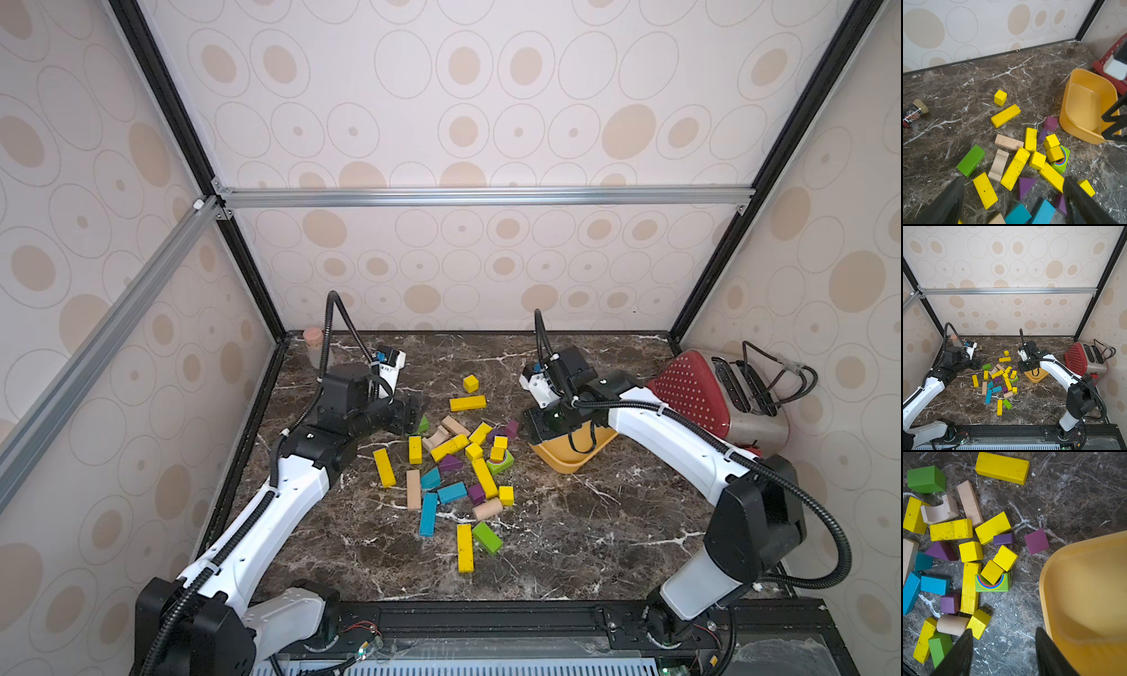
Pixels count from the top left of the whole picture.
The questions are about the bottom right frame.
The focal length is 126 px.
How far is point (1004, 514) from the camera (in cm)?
21.4
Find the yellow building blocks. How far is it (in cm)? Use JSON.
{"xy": [950, 530], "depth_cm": 22.9}
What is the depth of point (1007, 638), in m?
0.239
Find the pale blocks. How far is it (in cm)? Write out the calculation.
Pixel: (969, 502)
Opposite edges: (963, 482), (977, 525)
Size in pixels = √((977 - 963)² + (525 - 482)²) = 45 px
Physical size ≈ 7.8 cm
Distance = focal length · physical size / size in pixels = 126 · 7.8 / 45 = 21.8 cm
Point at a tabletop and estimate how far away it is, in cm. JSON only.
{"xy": [1077, 490], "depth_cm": 20.1}
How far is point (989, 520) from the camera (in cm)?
22.1
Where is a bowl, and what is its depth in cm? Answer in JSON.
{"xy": [1116, 587], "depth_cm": 19.1}
